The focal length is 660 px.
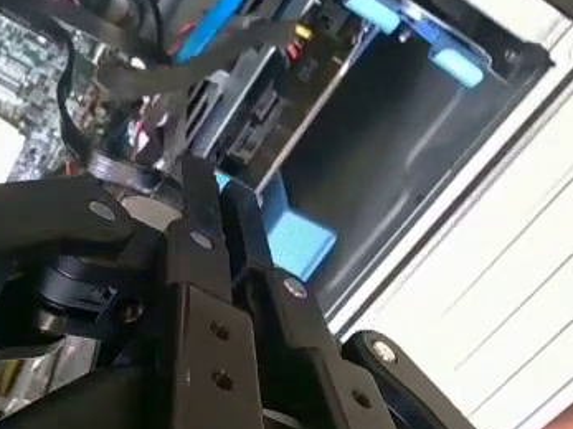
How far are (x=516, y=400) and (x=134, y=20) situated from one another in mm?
376

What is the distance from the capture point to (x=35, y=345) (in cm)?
10.0

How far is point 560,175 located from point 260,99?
0.839 feet

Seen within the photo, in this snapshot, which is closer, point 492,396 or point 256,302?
point 256,302

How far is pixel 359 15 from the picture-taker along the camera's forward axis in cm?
20.1

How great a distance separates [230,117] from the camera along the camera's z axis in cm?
21.7

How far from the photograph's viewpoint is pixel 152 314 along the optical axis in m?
0.098

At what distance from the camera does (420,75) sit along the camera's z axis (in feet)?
0.894

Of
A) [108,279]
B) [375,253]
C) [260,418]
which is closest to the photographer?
[260,418]

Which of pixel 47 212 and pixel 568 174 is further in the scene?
pixel 568 174

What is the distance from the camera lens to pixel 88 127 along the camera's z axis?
322mm

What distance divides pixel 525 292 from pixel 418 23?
28.2 cm

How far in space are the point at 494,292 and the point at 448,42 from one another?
0.276m

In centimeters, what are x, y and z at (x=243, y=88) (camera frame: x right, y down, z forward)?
(-1.4, -4.1, 21.4)

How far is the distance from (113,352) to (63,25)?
0.250 m

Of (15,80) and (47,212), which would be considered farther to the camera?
(15,80)

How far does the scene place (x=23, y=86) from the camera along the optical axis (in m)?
0.327

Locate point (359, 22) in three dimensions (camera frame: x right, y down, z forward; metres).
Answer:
(0.021, -0.058, 0.203)

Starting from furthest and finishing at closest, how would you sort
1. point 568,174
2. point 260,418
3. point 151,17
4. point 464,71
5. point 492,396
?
point 492,396
point 568,174
point 151,17
point 464,71
point 260,418

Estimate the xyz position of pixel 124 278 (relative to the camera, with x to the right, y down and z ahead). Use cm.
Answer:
(-2.8, 1.1, 11.0)

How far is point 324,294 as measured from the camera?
0.823ft

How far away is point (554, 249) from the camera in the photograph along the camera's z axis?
43.2 cm

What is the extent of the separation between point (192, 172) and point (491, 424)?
1.408 feet
